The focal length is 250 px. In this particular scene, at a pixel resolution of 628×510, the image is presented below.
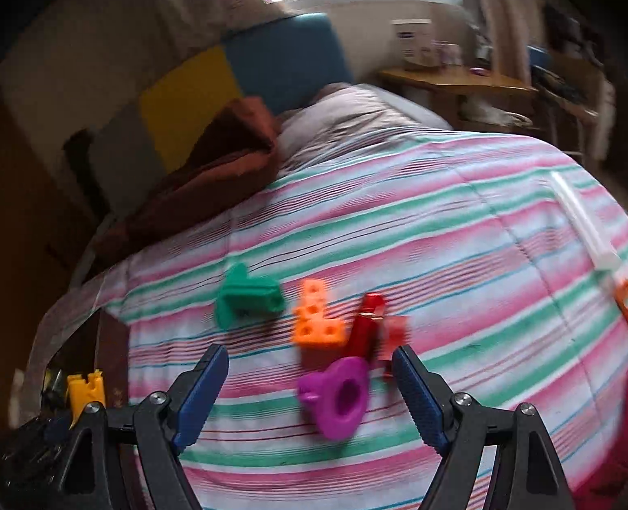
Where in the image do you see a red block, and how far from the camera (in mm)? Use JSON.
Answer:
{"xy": [394, 329], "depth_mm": 160}

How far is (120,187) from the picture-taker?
2.601ft

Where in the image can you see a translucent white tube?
[584, 221]

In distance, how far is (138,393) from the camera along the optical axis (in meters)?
0.201

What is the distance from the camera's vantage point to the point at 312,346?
0.188m

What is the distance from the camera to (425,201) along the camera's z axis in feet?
0.897

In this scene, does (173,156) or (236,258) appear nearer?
(236,258)

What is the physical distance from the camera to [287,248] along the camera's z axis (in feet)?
0.933

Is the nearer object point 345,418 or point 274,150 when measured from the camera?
point 345,418

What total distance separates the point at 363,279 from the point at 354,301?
0.96 inches

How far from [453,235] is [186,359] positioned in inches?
12.08

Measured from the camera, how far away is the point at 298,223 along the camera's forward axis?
306 mm

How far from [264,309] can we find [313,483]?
0.505 ft

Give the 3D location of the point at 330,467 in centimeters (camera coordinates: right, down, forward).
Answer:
(1.2, 14.7, 12.7)

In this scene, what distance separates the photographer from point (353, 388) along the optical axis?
0.146 metres

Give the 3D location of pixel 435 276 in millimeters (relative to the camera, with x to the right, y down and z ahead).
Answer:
(111, 17, 209)

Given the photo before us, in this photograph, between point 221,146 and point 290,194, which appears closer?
point 290,194

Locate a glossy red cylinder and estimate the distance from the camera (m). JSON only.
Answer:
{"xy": [363, 324], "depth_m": 0.176}

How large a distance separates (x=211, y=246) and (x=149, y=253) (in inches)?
6.34

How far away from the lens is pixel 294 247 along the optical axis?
283 millimetres
